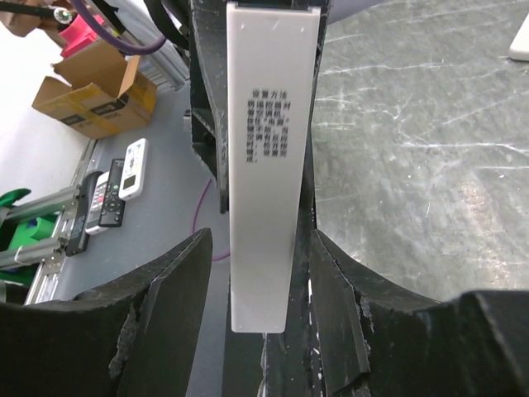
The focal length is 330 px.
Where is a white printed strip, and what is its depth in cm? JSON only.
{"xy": [270, 41], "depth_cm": 10.3}
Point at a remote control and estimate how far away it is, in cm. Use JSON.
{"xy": [131, 186], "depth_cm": 59.2}
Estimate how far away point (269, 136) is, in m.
0.121
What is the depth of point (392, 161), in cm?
40.1
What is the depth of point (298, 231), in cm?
41.4
